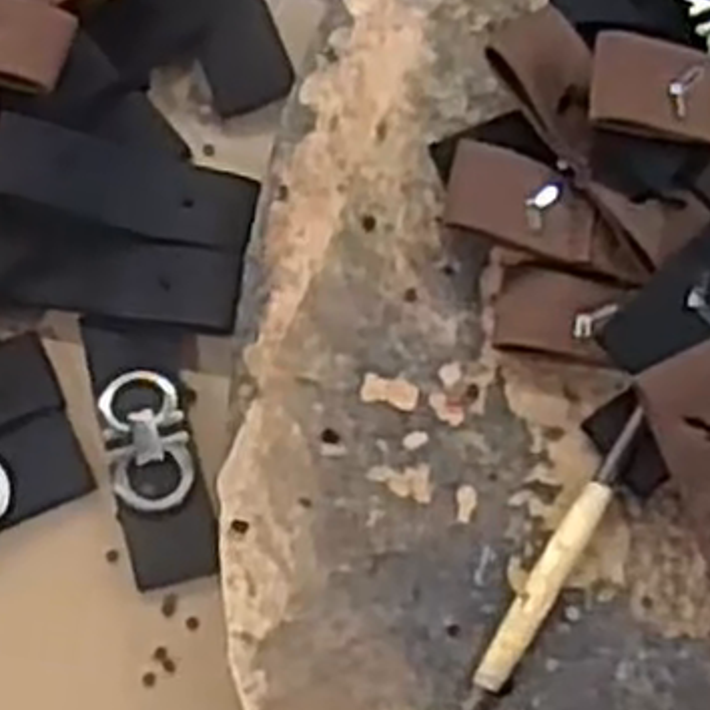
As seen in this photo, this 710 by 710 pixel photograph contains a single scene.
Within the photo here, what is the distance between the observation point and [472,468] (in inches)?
12.34

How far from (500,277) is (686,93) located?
5.3 centimetres

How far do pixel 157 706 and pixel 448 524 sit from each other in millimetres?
71

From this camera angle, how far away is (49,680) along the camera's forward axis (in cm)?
31.3

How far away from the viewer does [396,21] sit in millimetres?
342

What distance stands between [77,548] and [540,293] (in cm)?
11.1

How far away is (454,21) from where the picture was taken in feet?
1.120

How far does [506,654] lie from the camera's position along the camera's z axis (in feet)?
0.975

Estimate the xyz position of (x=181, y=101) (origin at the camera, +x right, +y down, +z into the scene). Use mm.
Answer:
(-41, -60, 354)

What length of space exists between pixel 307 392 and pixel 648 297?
0.234 feet

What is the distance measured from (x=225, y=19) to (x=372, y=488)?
11.7 cm

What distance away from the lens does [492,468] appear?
314 mm

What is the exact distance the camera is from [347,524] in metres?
0.308

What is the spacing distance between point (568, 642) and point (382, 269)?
8.5 centimetres

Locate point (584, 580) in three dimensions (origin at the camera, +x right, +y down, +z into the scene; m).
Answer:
(0.045, 0.045, 0.307)

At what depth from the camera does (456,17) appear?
1.121ft

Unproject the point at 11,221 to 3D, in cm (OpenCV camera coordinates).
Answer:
(-7.5, -2.9, 32.6)

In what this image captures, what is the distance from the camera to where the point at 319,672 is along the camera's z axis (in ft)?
0.984
